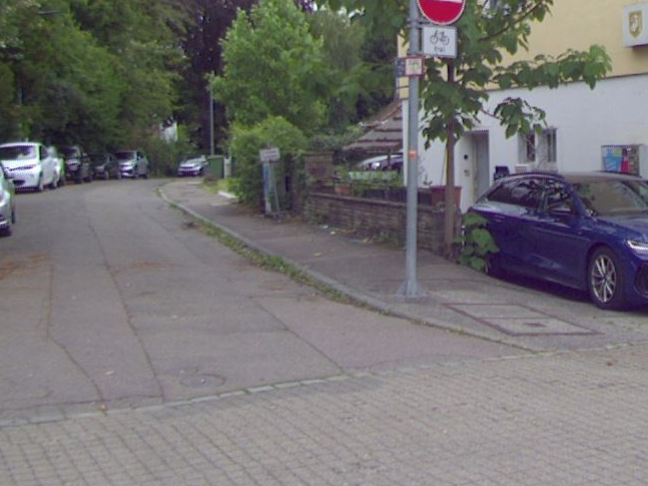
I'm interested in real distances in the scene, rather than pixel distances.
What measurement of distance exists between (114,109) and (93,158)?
2648 mm

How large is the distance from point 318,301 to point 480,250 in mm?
3416

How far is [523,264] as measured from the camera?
40.7 feet

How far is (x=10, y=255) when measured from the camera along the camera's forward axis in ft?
46.2

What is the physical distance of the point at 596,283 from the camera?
10.7 m

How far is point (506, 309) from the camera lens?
952 centimetres

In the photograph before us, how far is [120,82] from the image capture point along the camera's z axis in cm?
5482

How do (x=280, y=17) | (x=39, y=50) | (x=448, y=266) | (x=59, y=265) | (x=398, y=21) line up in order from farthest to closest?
1. (x=280, y=17)
2. (x=39, y=50)
3. (x=59, y=265)
4. (x=448, y=266)
5. (x=398, y=21)

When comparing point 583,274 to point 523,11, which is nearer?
point 583,274

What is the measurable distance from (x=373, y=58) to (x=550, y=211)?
3201 mm

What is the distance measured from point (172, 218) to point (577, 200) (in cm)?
1062

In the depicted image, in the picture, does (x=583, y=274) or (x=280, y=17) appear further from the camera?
(x=280, y=17)

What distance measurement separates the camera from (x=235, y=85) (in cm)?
4470

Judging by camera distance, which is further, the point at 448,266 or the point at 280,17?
the point at 280,17

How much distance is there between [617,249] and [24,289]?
20.4 feet

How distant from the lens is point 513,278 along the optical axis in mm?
13236

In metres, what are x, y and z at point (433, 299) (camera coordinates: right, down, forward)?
(1.12, 0.54, 10.03)

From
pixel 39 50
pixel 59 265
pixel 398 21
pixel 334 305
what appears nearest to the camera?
pixel 334 305

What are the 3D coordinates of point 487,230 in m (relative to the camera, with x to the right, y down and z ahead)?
(2.11, -0.14, 12.68)

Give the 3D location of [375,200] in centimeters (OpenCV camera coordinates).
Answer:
(83, -63, 1551)

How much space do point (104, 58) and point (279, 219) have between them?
94.9 feet

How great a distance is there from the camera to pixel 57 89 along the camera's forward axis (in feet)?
130

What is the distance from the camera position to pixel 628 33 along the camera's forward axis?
14.4 metres
